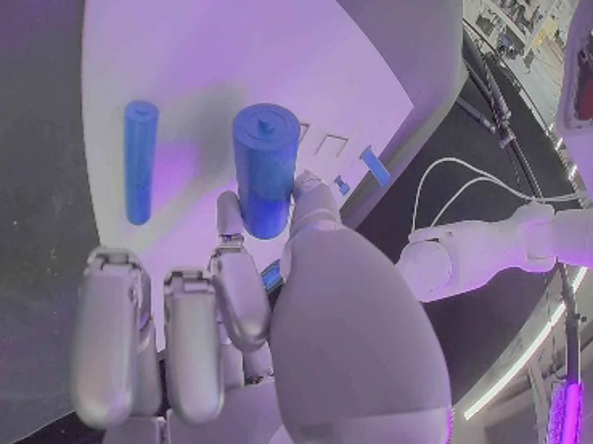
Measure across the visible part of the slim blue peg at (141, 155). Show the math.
Physical size ≈ 5.0 cm
Opposite edges: (141, 102), (141, 224)
Size in pixels = 224 − 102 = 122 px
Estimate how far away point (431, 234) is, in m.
0.372
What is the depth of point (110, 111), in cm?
6.5
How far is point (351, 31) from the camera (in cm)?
11.2
